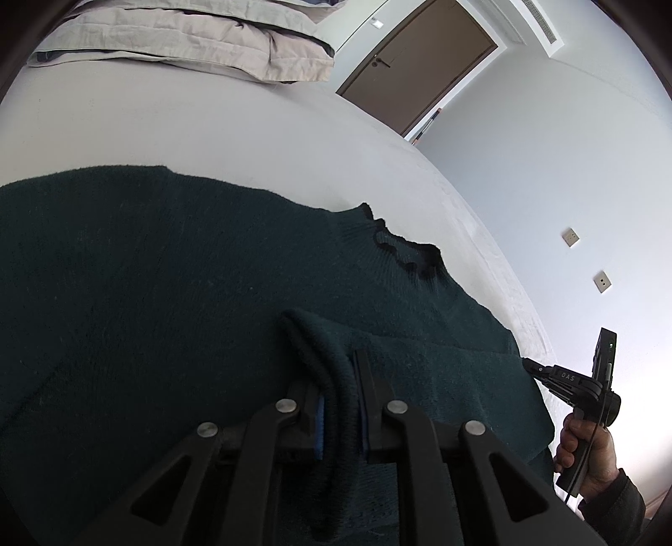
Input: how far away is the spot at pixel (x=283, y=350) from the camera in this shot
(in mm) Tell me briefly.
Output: 107 millimetres, roughly.
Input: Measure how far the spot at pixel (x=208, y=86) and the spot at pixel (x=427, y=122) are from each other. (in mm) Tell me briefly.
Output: About 2755 millimetres.
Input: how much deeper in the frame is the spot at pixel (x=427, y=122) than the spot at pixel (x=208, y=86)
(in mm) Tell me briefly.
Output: 1983 millimetres behind.
